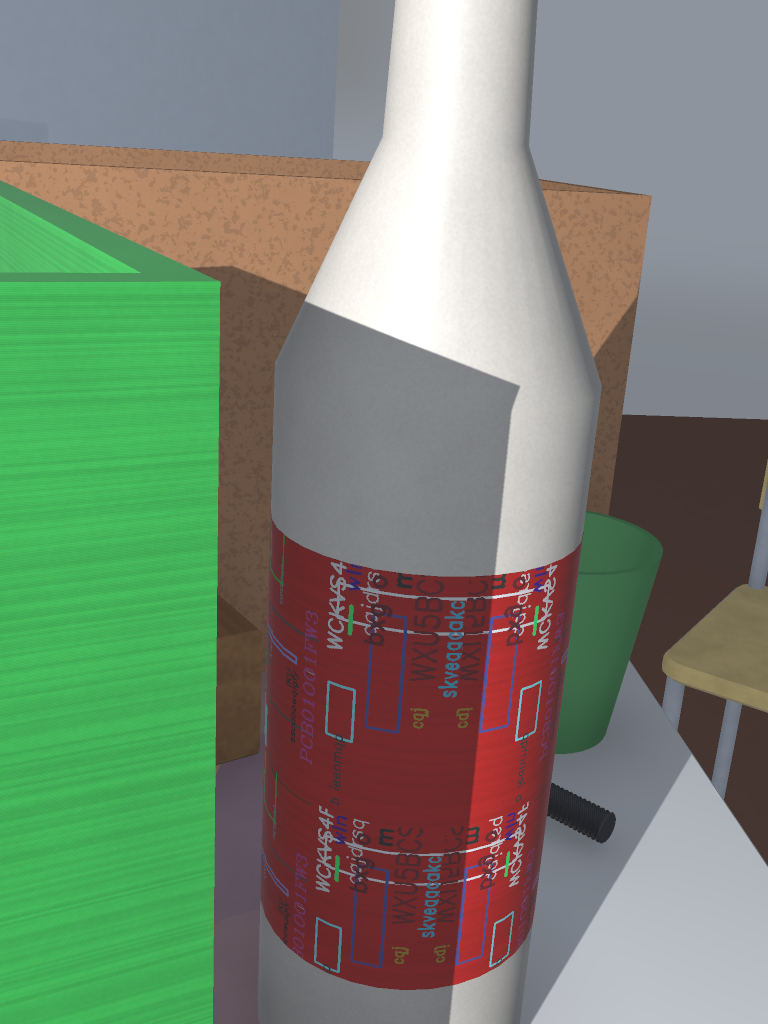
How much distance lies between the spot at pixel (409, 704) and the spot at pixel (745, 454), point to point? Measure in cm. Roughly is fine.

Roughly 457 cm in a straight line.

At what distance from the camera does the spot at pixel (487, 619) appear? Measure in cm. Roughly is fine.

Depth: 23 cm.

Which is the more faraway one, the spot at pixel (641, 652) or the spot at pixel (95, 421)?

That's the spot at pixel (641, 652).

Can you tell how far the spot at pixel (613, 363) is from the camera? Measure in cm. Roughly is fine.

It's about 49 cm away.

